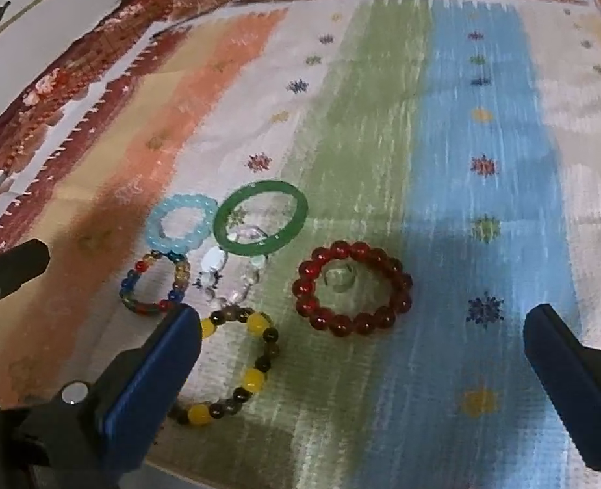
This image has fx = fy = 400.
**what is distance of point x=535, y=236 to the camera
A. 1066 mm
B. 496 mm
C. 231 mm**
C

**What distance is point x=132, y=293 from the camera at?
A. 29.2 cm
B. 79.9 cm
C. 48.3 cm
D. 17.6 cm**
A

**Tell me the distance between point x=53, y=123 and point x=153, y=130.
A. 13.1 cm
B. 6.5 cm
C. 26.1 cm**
C

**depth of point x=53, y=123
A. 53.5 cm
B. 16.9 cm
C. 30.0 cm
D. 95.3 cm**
A

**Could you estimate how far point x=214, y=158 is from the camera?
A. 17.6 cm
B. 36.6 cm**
B

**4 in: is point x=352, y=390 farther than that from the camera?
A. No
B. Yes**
B

